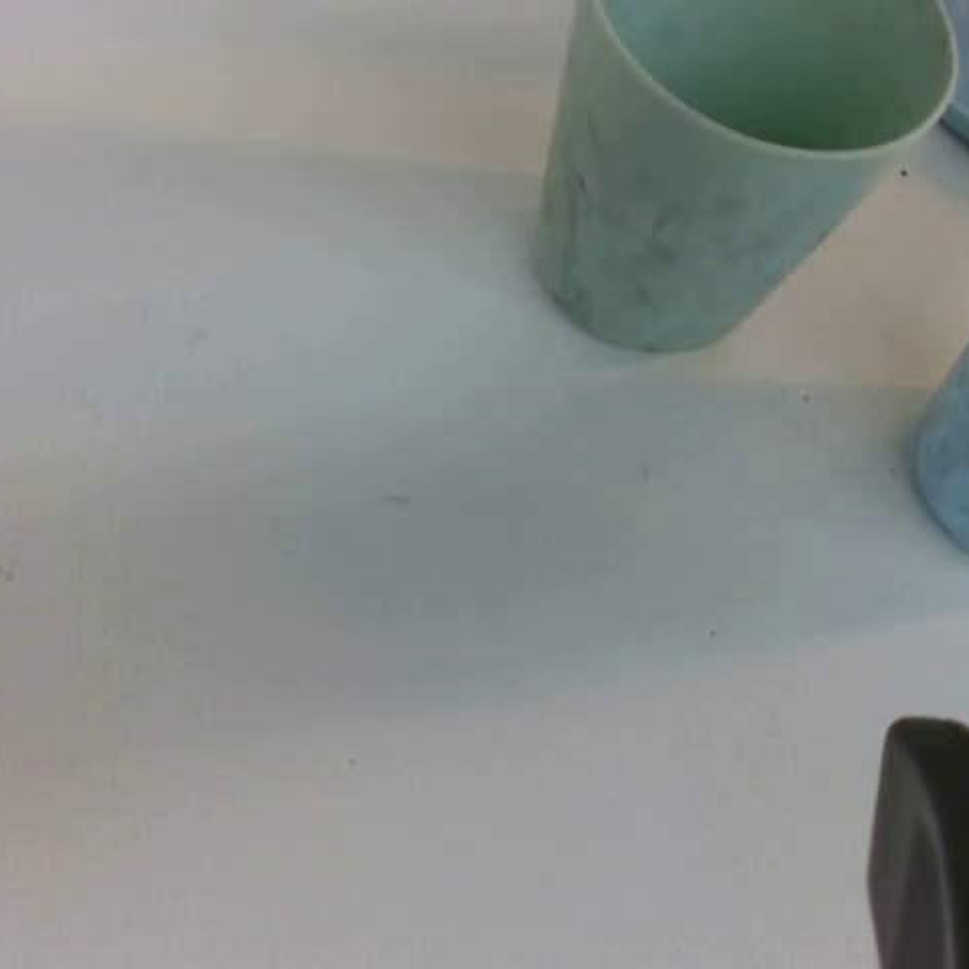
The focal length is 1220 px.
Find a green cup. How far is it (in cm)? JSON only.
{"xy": [729, 164], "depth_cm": 23.8}
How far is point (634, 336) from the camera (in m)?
0.305
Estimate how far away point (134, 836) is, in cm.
23.7
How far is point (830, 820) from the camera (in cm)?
26.5
